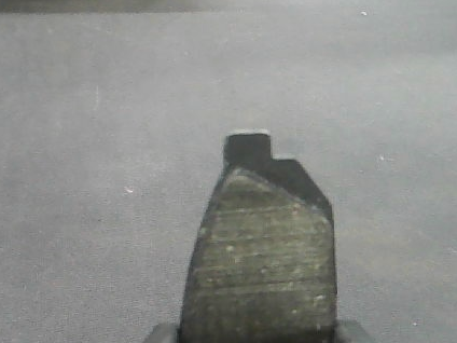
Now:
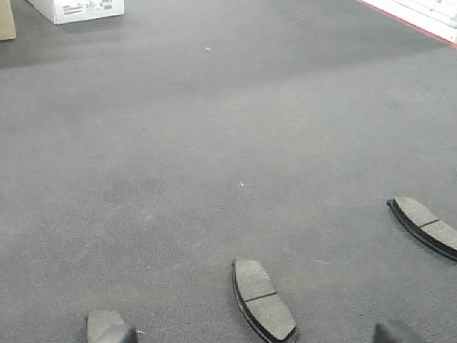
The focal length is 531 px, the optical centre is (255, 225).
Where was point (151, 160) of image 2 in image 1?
[292, 119]
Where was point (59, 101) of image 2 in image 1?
[212, 50]
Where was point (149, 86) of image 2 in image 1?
[299, 45]
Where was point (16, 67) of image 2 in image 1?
[176, 12]
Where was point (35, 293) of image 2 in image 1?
[169, 230]
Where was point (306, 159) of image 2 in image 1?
[456, 141]
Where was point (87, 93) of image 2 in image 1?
[239, 45]
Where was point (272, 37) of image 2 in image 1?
[434, 7]
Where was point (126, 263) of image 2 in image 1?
hidden
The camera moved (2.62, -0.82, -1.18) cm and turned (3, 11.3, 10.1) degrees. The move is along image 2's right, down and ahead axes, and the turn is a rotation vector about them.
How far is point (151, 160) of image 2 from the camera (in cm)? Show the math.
In image 1: (292, 119)
Lens distortion: small
Without the rotation = (292, 119) rotated by (-3, -11.3, -10.1) degrees = (171, 151)
Parallax in x = 171 - 151 = 20 px
Pixels from centre = 171 - 255 = -84 px
Depth = (focal length · move right - pixels from centre · move ahead) / parallax = (531 · 2.62 - (-84) · (-1.18)) / 20 = (1391.22 - 99.12) / 20 = 1292.1 / 20 = 64.6 cm
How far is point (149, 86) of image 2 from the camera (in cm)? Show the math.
In image 1: (299, 45)
Lens distortion: small
Without the rotation = (299, 45) rotated by (-3, -11.3, -10.1) degrees = (165, 78)
Parallax in x = 165 - 149 = 16 px
Pixels from centre = 165 - 255 = -90 px
Depth = (focal length · move right - pixels from centre · move ahead) / parallax = (531 · 2.62 - (-90) · (-1.18)) / 16 = (1391.22 - 106.2) / 16 = 1285.02 / 16 = 80.3 cm
